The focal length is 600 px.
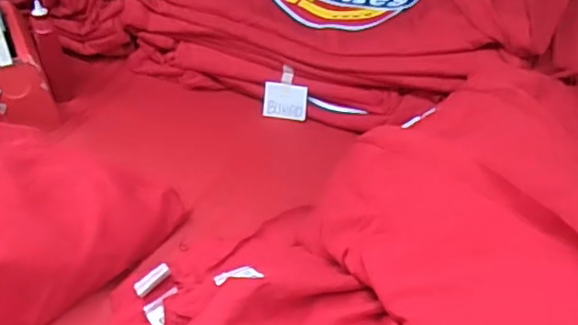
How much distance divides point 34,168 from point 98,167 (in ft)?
0.19

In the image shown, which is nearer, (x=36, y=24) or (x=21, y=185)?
(x=21, y=185)

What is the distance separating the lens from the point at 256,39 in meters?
0.72

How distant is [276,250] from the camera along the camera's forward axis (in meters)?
0.53

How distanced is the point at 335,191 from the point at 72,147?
0.834 ft

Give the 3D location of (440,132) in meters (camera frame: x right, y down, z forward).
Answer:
(0.134, -0.026, 0.531)

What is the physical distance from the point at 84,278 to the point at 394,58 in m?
0.39

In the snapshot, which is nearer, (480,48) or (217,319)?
(217,319)

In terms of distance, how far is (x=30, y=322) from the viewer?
1.549 feet

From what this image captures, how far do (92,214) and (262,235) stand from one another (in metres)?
0.15

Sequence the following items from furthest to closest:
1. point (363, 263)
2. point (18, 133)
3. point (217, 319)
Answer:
point (18, 133)
point (363, 263)
point (217, 319)

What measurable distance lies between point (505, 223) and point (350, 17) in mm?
365

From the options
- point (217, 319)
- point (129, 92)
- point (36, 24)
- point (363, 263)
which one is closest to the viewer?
point (217, 319)

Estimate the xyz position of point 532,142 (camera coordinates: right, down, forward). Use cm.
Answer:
(19.8, -1.6, 48.7)

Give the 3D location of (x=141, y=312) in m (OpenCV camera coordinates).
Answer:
(-0.121, 0.123, 0.493)

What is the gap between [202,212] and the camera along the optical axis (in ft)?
1.99

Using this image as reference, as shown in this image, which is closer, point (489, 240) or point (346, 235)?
point (489, 240)

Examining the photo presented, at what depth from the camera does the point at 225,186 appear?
632 mm

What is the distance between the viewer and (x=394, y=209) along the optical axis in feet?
1.64

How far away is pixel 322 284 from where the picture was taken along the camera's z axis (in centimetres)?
47.1

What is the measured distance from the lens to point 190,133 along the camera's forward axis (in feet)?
2.22

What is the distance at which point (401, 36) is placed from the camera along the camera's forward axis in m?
0.66

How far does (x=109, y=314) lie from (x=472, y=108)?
0.36m
